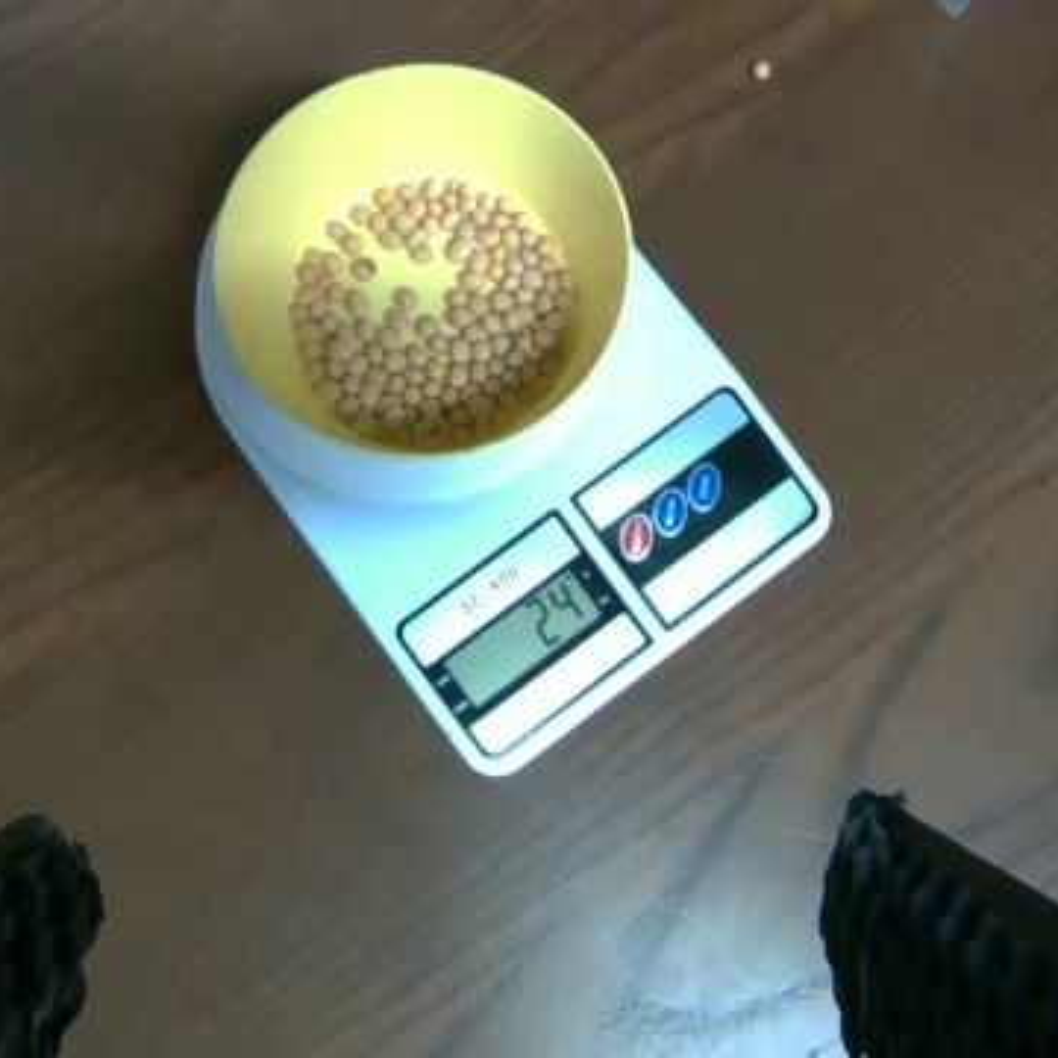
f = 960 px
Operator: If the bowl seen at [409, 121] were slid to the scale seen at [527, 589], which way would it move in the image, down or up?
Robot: down
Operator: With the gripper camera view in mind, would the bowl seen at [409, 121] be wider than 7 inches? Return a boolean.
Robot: False
